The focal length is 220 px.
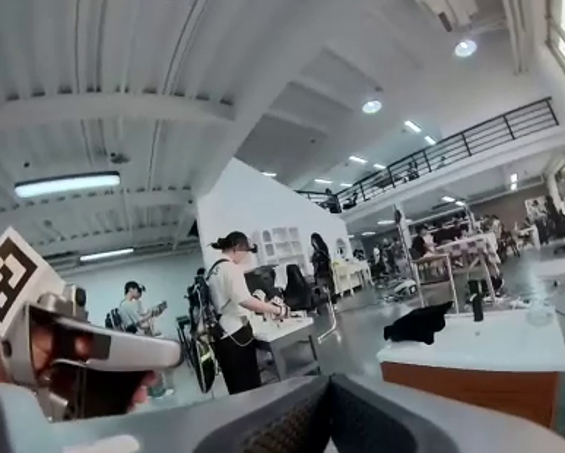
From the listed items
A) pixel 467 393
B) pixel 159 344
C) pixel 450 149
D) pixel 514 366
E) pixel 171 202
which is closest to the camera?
pixel 159 344

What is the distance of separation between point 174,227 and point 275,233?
2.316m

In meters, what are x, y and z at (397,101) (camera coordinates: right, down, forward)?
(3.549, -4.278, 6.322)

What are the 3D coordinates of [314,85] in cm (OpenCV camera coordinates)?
(78.0, -416.7, 609.6)

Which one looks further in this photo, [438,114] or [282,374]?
[438,114]

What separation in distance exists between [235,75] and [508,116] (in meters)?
6.763

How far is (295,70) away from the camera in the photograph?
5.423 ft

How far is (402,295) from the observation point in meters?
3.263

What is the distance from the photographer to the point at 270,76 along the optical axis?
5.611 ft

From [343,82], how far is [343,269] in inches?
217.65

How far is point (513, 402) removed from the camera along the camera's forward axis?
268 mm

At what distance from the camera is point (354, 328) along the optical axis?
8.205 ft

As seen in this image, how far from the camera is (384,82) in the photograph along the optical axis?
19.893 ft

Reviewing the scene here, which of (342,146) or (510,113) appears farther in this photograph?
(342,146)

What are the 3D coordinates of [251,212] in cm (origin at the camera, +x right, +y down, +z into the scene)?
(-62.0, -28.3, 457.0)

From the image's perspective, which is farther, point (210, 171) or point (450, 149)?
point (450, 149)

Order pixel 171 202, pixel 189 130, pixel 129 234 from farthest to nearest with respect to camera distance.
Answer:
pixel 129 234
pixel 171 202
pixel 189 130

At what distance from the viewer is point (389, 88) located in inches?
249.59

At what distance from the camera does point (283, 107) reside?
6.707m

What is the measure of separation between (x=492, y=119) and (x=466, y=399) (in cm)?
724.0

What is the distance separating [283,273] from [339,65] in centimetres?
597.8

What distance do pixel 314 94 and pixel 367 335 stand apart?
22.288 feet

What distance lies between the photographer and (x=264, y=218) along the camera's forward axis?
4714mm
